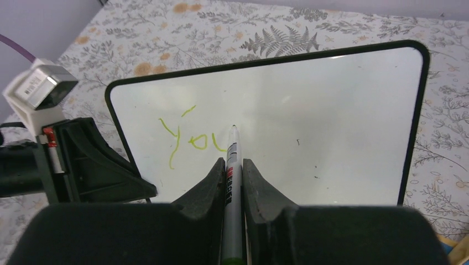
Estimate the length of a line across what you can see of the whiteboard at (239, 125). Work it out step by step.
True size ~ 30.1 cm
Opposite edges: (116, 125), (412, 125)
Apparent size = 412 - 116 = 296 px
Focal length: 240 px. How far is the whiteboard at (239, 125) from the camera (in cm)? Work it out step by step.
Depth = focal length * true size / apparent size = 240 * 30.1 / 296 = 24.4 cm
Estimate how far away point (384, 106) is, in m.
0.226
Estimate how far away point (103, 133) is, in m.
0.445
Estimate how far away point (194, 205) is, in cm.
7.8
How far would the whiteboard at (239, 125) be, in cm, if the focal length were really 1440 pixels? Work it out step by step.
Depth = focal length * true size / apparent size = 1440 * 30.1 / 296 = 146.4 cm
